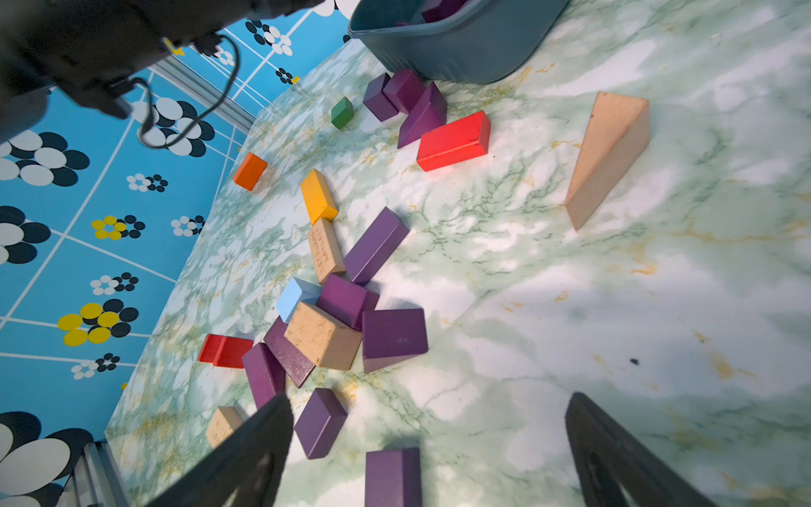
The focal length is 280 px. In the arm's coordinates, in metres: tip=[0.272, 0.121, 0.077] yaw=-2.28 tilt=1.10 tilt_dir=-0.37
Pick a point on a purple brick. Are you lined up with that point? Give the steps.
Purple brick: at (319, 425)
Going straight down, the gripper lands at: (496, 416)
Error right in the image ≈ -0.121 m
Error up in the image ≈ -0.005 m
Image right, in the arm's axes = (cos(yaw), sin(yaw)) = (cos(-2.28), sin(-2.28)) = (-0.651, -0.759)
Image up, in the arm's axes = (-sin(yaw), cos(yaw)) = (0.759, -0.651)
Move = error right · image right + error up · image up = -0.121 · (-0.651, -0.759) + (-0.005) · (0.759, -0.651) = (0.075, 0.095) m
New position = tip + move = (0.272, 0.121) + (0.075, 0.095) = (0.347, 0.216) m
Distance to move = √(0.075² + 0.095²) = 0.121 m
Lined up (within 0.02 m)? 0.121 ≥ 0.02, so no
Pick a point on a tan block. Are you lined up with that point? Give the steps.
Tan block: at (319, 335)
Going straight down, the gripper lands at: (496, 416)
Error right in the image ≈ -0.118 m
Error up in the image ≈ 0.048 m
Image right, in the arm's axes = (cos(yaw), sin(yaw)) = (cos(-2.28), sin(-2.28)) = (-0.651, -0.759)
Image up, in the arm's axes = (-sin(yaw), cos(yaw)) = (0.759, -0.651)
Move = error right · image right + error up · image up = -0.118 · (-0.651, -0.759) + 0.048 · (0.759, -0.651) = (0.113, 0.058) m
New position = tip + move = (0.272, 0.121) + (0.113, 0.058) = (0.385, 0.179) m
Distance to move = √(0.113² + 0.058²) = 0.127 m
Lined up (within 0.02 m)? 0.127 ≥ 0.02, so no
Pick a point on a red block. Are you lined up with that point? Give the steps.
Red block: at (454, 143)
Going straight down, the gripper lands at: (496, 416)
Error right in the image ≈ -0.004 m
Error up in the image ≈ 0.174 m
Image right, in the arm's axes = (cos(yaw), sin(yaw)) = (cos(-2.28), sin(-2.28)) = (-0.651, -0.759)
Image up, in the arm's axes = (-sin(yaw), cos(yaw)) = (0.759, -0.651)
Move = error right · image right + error up · image up = -0.004 · (-0.651, -0.759) + 0.174 · (0.759, -0.651) = (0.135, -0.110) m
New position = tip + move = (0.272, 0.121) + (0.135, -0.110) = (0.407, 0.011) m
Distance to move = √(0.135² + (-0.110)²) = 0.174 m
Lined up (within 0.02 m)? 0.174 ≥ 0.02, so no
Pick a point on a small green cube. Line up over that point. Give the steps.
Small green cube: at (342, 111)
Going straight down, the gripper lands at: (496, 416)
Error right in the image ≈ -0.162 m
Error up in the image ≈ 0.329 m
Image right, in the arm's axes = (cos(yaw), sin(yaw)) = (cos(-2.28), sin(-2.28)) = (-0.651, -0.759)
Image up, in the arm's axes = (-sin(yaw), cos(yaw)) = (0.759, -0.651)
Move = error right · image right + error up · image up = -0.162 · (-0.651, -0.759) + 0.329 · (0.759, -0.651) = (0.355, -0.091) m
New position = tip + move = (0.272, 0.121) + (0.355, -0.091) = (0.627, 0.030) m
Distance to move = √(0.355² + (-0.091)²) = 0.366 m
Lined up before the move (within 0.02 m)? 0.366 ≥ 0.02, so no
